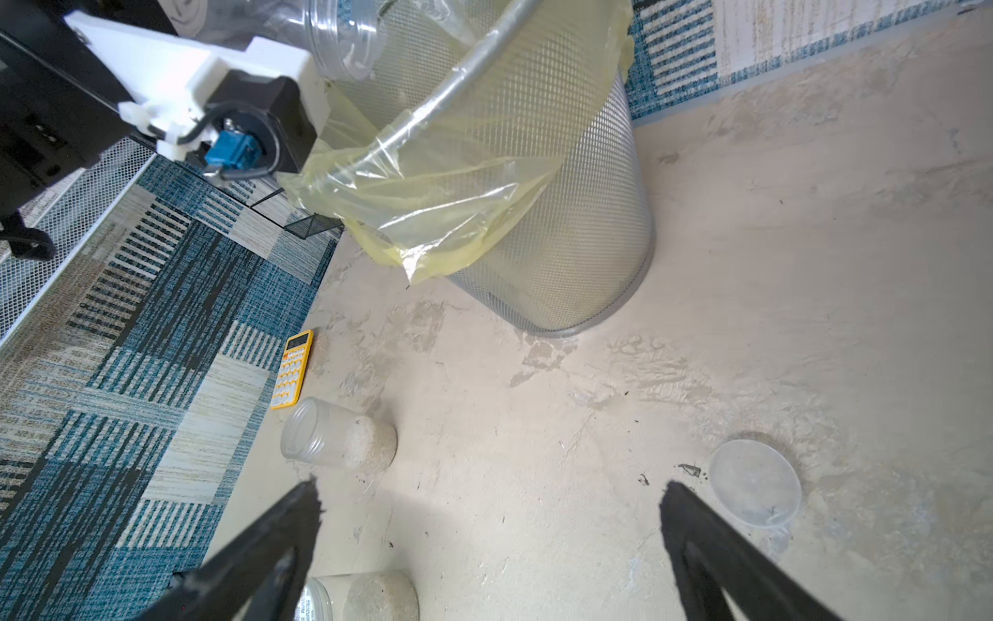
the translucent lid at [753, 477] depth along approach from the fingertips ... 0.118 m
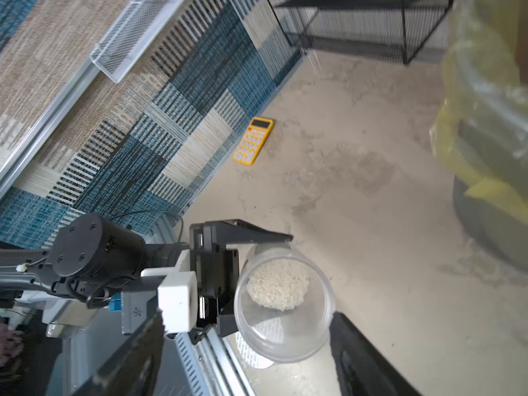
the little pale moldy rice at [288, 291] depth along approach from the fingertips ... 0.051 m
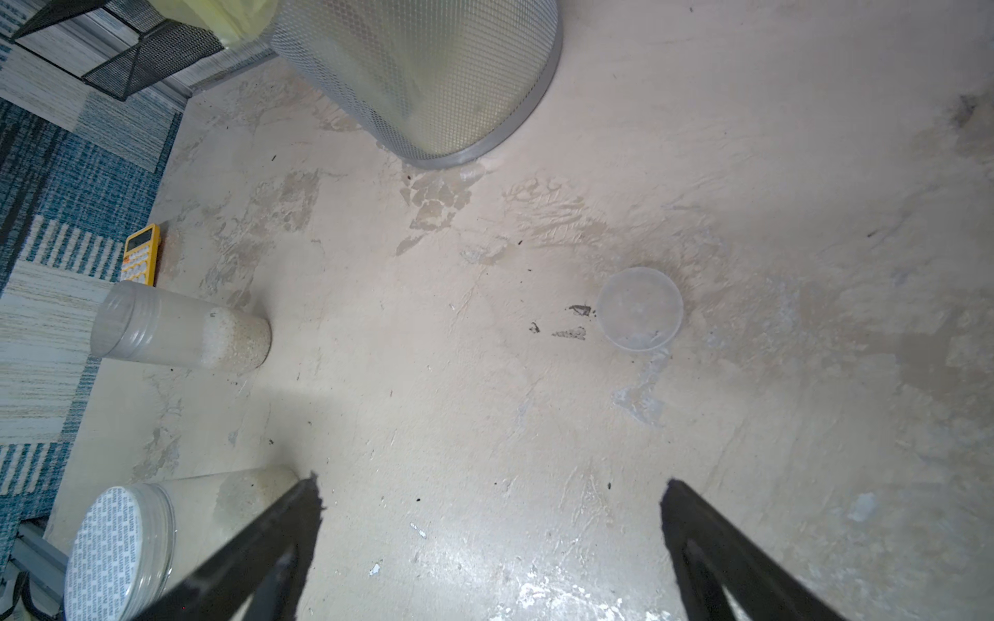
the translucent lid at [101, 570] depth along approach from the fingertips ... 0.065 m
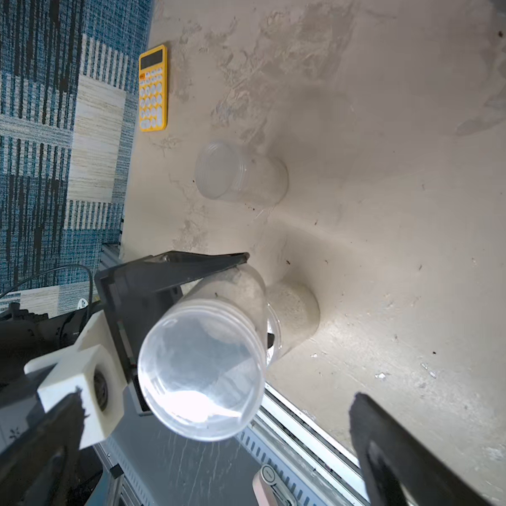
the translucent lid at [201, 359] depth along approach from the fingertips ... 0.023 m
